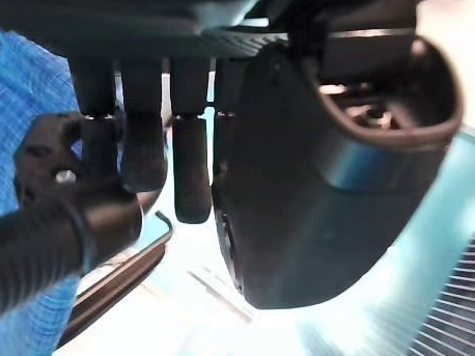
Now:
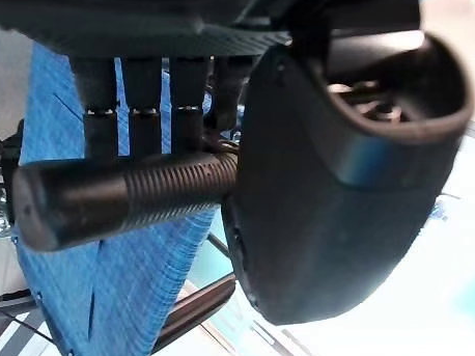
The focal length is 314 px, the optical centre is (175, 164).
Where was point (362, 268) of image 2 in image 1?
on the gripper
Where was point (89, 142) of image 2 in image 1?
on the gripper
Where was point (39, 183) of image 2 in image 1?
moved
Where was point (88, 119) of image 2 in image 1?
on the gripper
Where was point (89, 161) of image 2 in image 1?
on the gripper
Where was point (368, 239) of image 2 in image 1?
on the gripper
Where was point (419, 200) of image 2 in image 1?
on the gripper
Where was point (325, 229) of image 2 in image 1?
on the gripper
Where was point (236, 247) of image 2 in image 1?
on the gripper
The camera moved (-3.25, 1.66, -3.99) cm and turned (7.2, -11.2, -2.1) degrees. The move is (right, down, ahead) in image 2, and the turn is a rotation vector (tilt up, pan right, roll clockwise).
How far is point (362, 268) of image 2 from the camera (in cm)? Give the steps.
Same point in image 1: it moves with the camera, so can't triangulate
Depth ≈ 6.1 cm
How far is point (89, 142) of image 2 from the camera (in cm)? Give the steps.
Same point in image 1: it moves with the camera, so can't triangulate
Depth ≈ 11.9 cm
